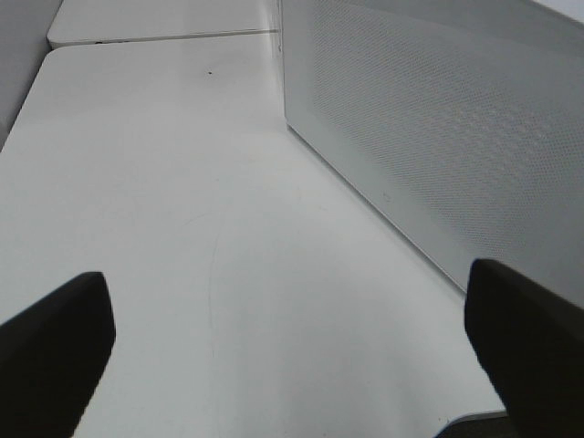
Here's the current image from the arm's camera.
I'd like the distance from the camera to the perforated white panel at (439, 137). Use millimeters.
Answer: 334 mm
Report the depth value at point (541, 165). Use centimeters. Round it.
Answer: 27 cm
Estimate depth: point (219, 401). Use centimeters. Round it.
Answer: 34 cm
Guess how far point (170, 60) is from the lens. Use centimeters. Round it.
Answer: 66 cm
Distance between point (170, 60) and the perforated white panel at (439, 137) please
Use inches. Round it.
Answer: 18 in
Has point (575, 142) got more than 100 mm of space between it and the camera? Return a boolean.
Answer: true
